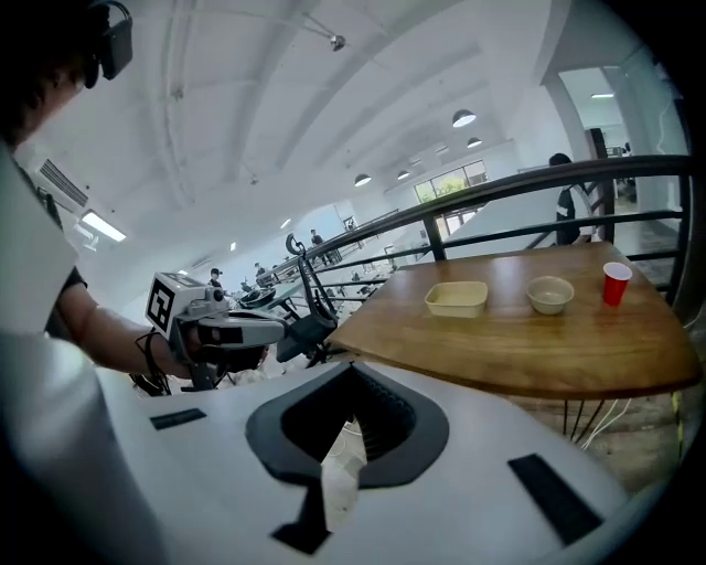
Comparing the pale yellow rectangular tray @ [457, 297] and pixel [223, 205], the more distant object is pixel [223, 205].
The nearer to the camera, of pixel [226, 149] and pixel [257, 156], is pixel [226, 149].
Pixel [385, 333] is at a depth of 48 cm.
